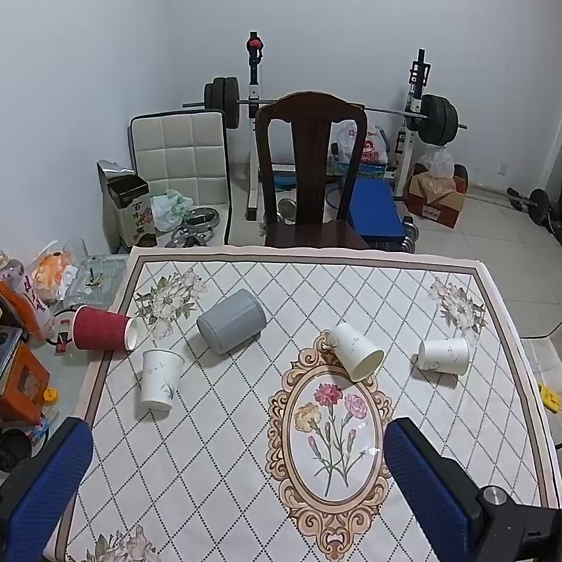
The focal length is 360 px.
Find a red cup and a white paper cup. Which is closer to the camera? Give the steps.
Red cup: pixel (96, 329), depth ≈ 61.9 cm
White paper cup: pixel (443, 355), depth ≈ 55.5 cm
Comparison: 55.5 < 61.9
Closer: white paper cup
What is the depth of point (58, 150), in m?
0.848
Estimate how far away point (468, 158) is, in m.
2.106
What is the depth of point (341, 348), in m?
0.590
